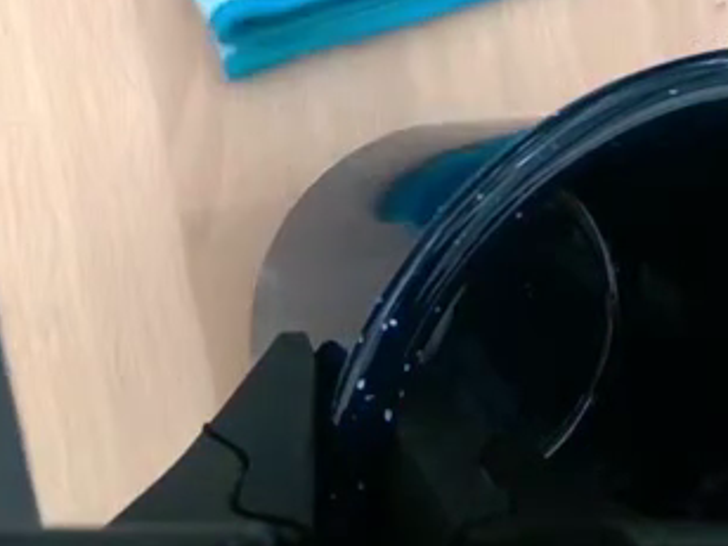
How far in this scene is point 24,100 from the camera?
6.80 inches

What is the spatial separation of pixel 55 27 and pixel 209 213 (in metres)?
0.058

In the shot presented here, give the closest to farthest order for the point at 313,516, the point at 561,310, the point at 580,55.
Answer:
the point at 313,516
the point at 561,310
the point at 580,55

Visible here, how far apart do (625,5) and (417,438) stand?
6.14 inches

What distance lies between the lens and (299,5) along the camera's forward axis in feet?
0.545

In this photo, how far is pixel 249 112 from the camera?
0.598 ft

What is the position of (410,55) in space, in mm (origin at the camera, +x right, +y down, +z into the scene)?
(11, -53, 188)

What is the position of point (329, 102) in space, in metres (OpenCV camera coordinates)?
(-0.009, -0.041, 0.186)

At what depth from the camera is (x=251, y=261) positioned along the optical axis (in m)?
0.184

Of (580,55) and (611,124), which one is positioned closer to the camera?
(611,124)

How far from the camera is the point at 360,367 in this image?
3.32 inches

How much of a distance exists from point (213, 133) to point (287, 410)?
11.3 centimetres

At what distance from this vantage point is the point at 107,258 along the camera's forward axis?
0.178 m

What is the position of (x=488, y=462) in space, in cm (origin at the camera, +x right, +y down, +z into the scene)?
(1.1, 1.8, 7.5)

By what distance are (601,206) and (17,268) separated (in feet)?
0.432

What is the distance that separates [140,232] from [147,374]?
3.4 centimetres

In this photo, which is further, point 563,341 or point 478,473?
point 563,341

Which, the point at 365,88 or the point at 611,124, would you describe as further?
the point at 365,88

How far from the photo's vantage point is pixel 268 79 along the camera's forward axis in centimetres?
18.3

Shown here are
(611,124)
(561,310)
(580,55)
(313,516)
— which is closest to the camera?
(313,516)

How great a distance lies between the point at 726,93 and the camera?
0.299 feet

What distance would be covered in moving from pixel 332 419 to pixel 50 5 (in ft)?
0.450

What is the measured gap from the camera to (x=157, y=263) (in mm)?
181
